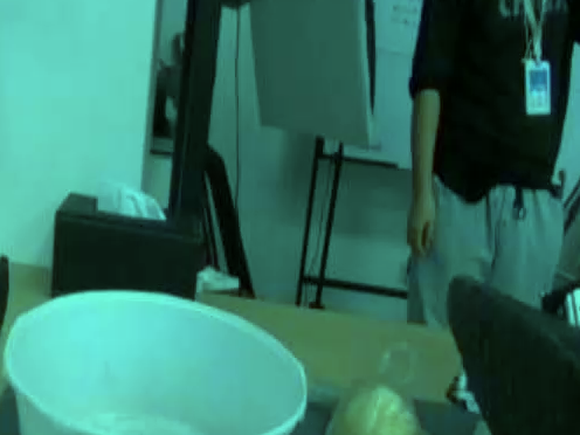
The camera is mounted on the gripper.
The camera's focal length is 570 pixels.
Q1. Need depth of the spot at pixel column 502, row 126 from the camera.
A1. It's roughly 2.0 m from the lens.

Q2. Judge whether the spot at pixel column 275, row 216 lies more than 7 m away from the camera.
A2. no

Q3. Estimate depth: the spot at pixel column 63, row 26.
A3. Maybe 0.8 m.

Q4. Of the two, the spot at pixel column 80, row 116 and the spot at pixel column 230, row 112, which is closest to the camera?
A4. The spot at pixel column 80, row 116 is the nearer one.

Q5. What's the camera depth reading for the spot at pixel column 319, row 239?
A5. 3.2 m, roughly.

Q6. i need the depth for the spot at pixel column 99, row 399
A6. It's roughly 0.5 m from the lens.

